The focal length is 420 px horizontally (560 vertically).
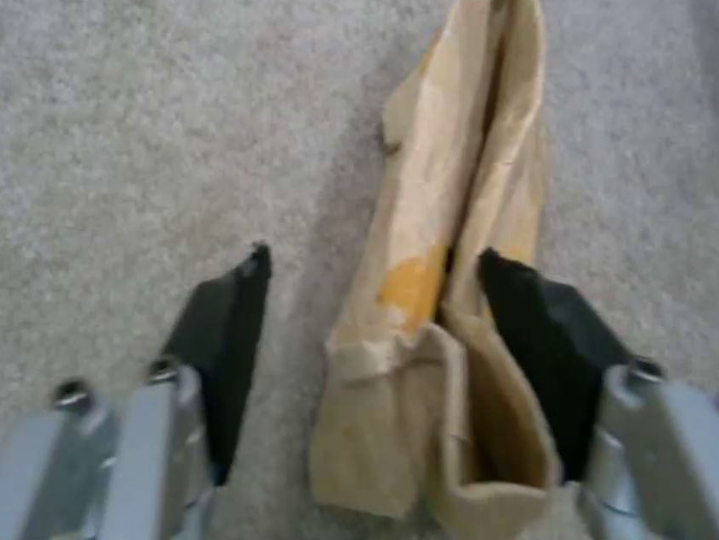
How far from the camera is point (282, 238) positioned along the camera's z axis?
0.156 metres

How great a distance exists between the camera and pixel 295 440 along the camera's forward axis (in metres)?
0.132

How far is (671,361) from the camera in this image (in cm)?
19.7

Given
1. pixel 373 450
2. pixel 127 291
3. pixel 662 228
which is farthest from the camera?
pixel 662 228

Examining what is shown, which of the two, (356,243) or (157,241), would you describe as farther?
(356,243)

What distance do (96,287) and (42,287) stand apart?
0.015 meters

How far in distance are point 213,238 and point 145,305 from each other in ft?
0.095

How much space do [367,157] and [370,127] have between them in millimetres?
13

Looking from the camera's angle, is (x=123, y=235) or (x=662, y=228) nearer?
(x=123, y=235)

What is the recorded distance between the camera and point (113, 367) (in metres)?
0.123

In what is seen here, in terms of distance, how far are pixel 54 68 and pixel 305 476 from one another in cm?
14.6

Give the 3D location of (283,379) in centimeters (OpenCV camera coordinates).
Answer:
(-2.6, 2.8, 13.8)

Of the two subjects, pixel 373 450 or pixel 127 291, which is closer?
pixel 373 450

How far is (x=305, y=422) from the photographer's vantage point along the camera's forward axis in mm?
135

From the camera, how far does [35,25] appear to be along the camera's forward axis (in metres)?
0.155

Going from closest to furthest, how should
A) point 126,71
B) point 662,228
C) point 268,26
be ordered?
1. point 126,71
2. point 268,26
3. point 662,228

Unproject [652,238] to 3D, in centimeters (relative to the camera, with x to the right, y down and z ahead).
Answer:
(15.4, -1.2, 22.5)

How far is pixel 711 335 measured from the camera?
21.1cm

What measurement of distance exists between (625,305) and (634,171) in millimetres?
74

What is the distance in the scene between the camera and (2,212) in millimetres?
128

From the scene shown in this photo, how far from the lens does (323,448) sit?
0.392 feet

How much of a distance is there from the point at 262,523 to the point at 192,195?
8.9cm

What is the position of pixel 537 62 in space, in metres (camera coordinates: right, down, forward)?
(0.067, -0.059, 0.161)
